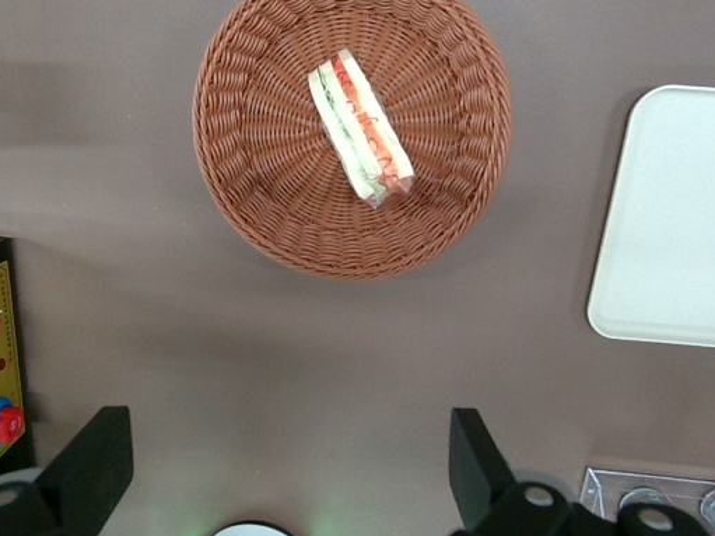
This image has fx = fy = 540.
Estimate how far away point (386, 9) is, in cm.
50.4
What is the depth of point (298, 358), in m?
0.63
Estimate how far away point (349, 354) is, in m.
0.63
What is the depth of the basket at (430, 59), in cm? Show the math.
Physical size ≈ 28.8 cm
Edges: (193, 116), (510, 116)
Size in the image = 510 − 193 = 317 px
Distance = focal length × physical size / size in the image = 540 × 28.8 / 317 = 49.1 cm
